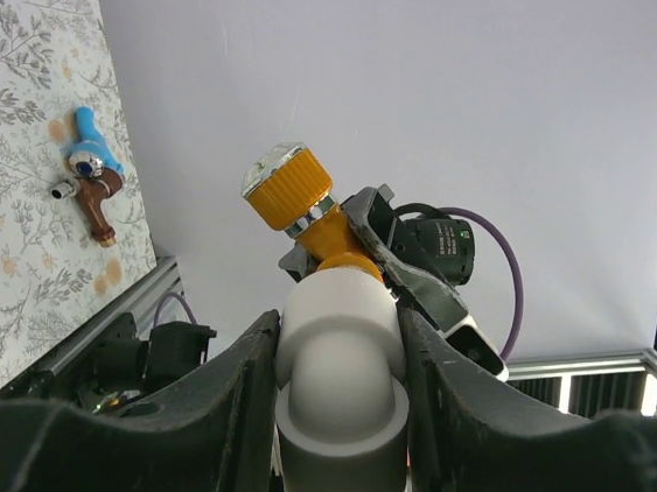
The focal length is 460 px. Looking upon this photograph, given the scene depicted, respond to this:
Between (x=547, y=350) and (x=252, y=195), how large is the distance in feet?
2.873

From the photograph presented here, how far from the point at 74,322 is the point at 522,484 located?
61.4 cm

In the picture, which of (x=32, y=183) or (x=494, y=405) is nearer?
(x=494, y=405)

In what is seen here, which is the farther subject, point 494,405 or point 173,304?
point 173,304

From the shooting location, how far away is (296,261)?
0.236 meters

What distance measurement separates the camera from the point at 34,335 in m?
0.496

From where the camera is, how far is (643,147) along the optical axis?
777 millimetres

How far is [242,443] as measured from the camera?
7.7 cm

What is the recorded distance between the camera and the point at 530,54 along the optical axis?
735mm

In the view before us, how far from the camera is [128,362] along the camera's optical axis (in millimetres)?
567

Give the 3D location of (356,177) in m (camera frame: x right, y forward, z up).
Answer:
(0.050, 0.807, 0.120)

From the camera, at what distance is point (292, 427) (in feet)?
0.354

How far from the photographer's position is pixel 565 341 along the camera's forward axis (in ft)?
2.934

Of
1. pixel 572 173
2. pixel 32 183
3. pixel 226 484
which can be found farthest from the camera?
pixel 572 173

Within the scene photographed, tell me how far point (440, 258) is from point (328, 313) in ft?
0.821

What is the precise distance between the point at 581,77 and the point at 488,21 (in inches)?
7.27

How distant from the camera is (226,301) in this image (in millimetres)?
897

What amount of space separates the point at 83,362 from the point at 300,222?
18.61 inches

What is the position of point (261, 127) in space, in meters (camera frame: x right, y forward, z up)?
(-0.112, 0.788, 0.201)

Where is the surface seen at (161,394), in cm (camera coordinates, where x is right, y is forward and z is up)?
(-2.8, 7.8, -2.5)

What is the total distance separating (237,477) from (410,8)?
78.3cm

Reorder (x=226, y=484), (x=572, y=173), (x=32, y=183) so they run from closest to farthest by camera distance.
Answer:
(x=226, y=484), (x=32, y=183), (x=572, y=173)
